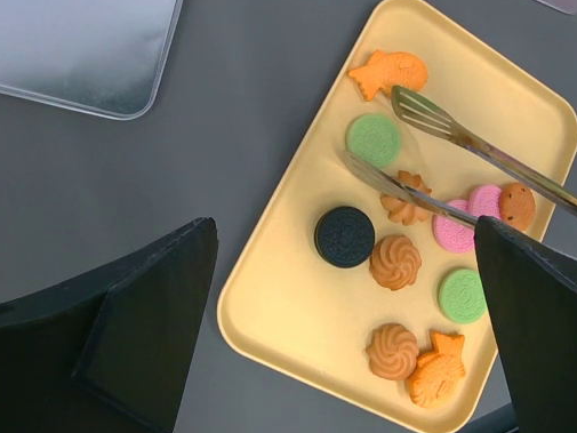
How about the black cookie at (344,230), does it exceed 0.03 metres across?
[A] Yes
[B] No
Answer: A
Give the depth of the orange tray relative to the camera.
[A] 0.329 metres
[B] 0.204 metres
Answer: A
For this image, determine the depth of the orange cookie at (517,207).
[A] 0.372 metres
[B] 1.215 metres
[C] 0.552 metres
[D] 0.819 metres
Answer: A
What's the z-distance of the black cookie at (344,230) from the camera?
[A] 0.330 metres
[B] 0.229 metres
Answer: A
